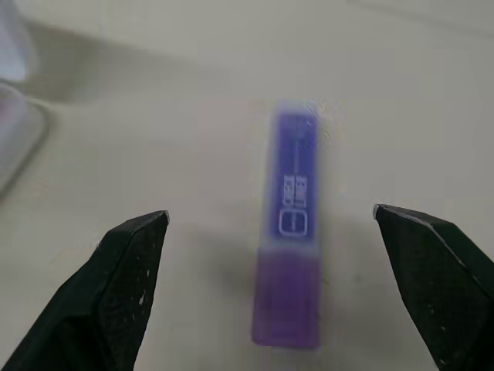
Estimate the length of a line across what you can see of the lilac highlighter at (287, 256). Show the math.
Actual span ≈ 11.2 cm
Edges: (285, 346), (292, 107)
Apparent span = √((292 − 285)² + (346 − 107)²) = 239 px
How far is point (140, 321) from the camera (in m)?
0.075
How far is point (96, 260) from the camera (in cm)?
6.6
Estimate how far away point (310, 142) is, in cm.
15.2
